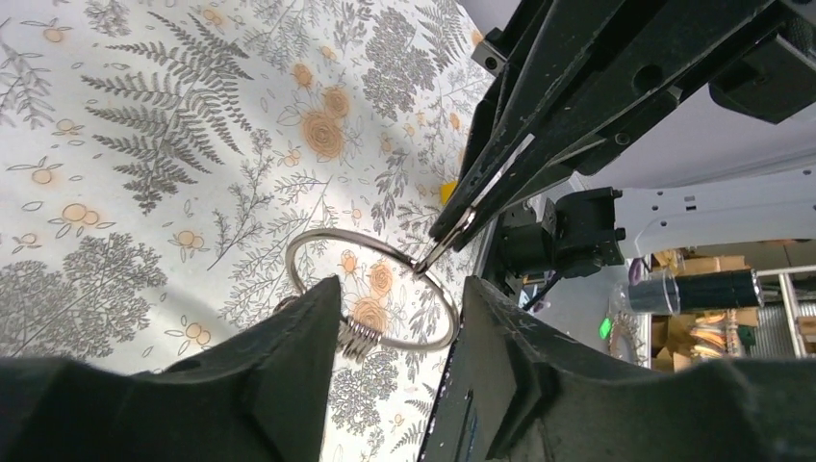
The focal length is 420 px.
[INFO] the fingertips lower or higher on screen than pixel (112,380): higher
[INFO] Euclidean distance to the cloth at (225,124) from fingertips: 23 cm
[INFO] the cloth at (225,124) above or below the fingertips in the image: above
